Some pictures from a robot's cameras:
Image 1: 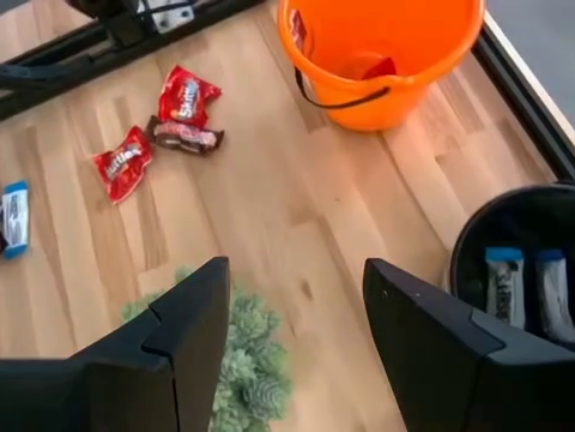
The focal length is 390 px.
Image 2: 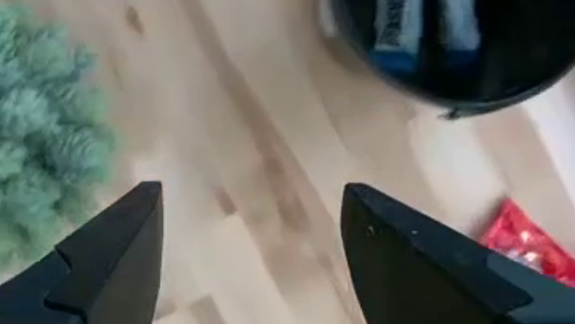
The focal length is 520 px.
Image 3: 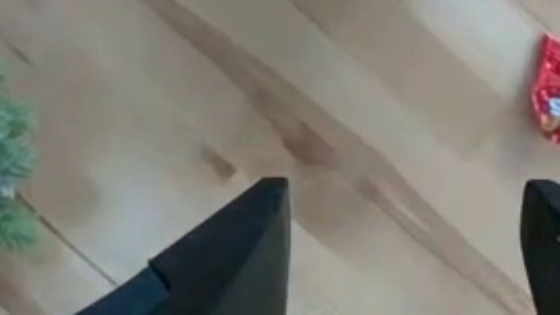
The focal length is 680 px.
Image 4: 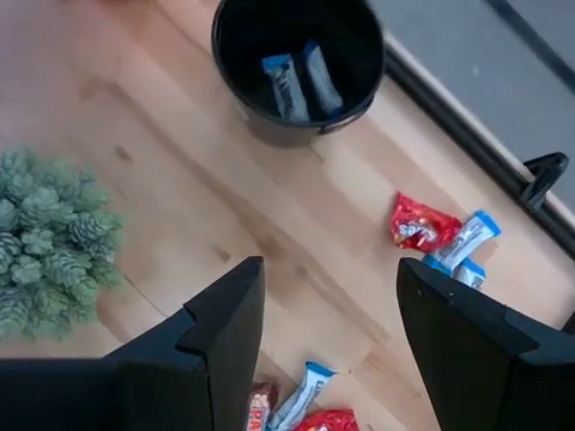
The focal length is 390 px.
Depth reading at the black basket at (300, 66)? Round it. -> approximately 42 cm
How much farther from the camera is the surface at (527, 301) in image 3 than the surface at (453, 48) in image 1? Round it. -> 8 cm
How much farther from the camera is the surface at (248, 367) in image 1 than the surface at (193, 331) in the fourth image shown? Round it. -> 20 cm
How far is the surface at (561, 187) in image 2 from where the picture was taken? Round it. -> approximately 41 cm
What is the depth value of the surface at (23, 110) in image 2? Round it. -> approximately 23 cm
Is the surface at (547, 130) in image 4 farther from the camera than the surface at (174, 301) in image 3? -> yes
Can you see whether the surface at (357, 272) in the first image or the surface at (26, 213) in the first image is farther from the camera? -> the surface at (26, 213) in the first image
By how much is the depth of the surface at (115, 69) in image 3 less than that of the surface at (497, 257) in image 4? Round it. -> 6 cm
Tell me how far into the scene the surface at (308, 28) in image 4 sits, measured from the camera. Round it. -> approximately 40 cm
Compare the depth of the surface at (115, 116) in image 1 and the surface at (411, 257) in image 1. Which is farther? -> the surface at (115, 116) in image 1
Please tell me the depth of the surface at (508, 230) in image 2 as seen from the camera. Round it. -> approximately 39 cm
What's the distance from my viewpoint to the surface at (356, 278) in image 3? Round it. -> approximately 38 cm
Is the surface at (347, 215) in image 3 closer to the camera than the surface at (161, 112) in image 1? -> yes
